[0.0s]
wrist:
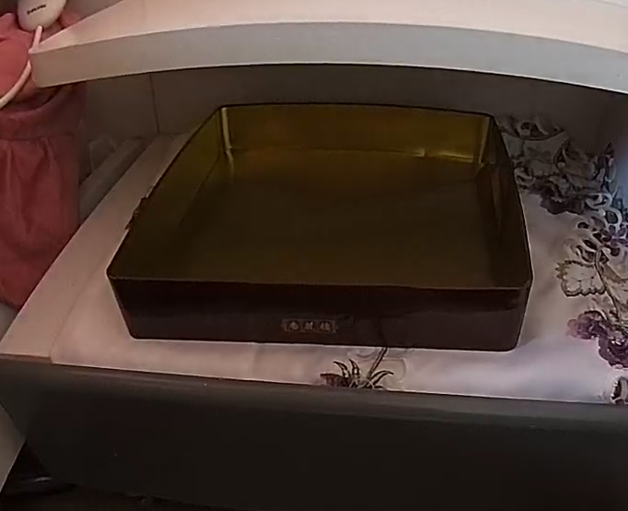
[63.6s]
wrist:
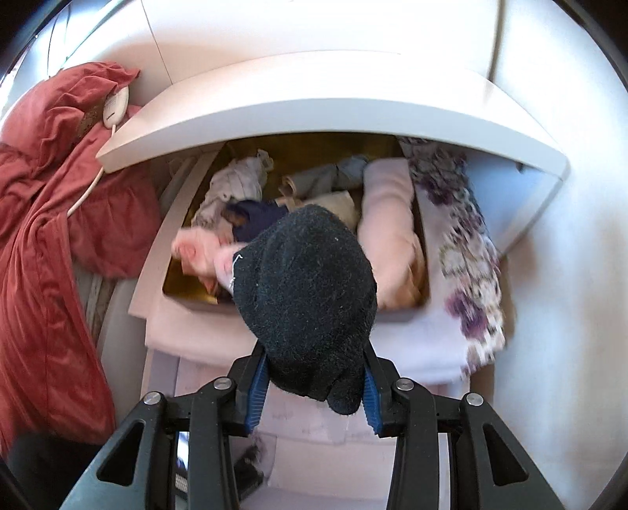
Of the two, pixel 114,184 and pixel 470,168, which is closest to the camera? pixel 114,184
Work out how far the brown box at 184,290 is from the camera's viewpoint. ~27.7 cm
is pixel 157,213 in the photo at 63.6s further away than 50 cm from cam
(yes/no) no
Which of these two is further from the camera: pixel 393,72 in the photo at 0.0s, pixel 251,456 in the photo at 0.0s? pixel 393,72 in the photo at 0.0s
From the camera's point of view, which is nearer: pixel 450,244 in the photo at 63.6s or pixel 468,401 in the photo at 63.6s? pixel 468,401 in the photo at 63.6s
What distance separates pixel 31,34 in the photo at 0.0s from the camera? ~50.6 cm
